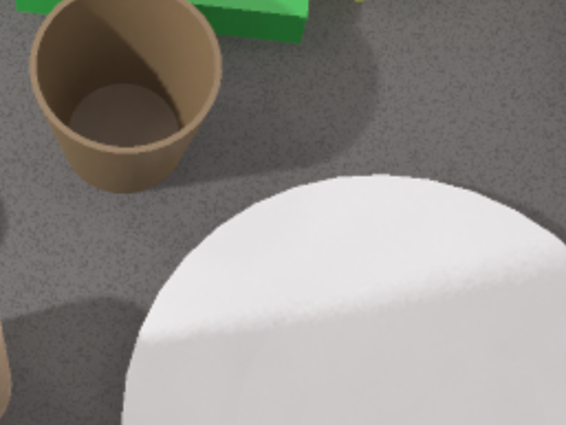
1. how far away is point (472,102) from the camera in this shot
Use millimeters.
866
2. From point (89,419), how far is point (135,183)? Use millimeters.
115
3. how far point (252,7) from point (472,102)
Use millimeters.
123
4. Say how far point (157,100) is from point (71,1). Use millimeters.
92
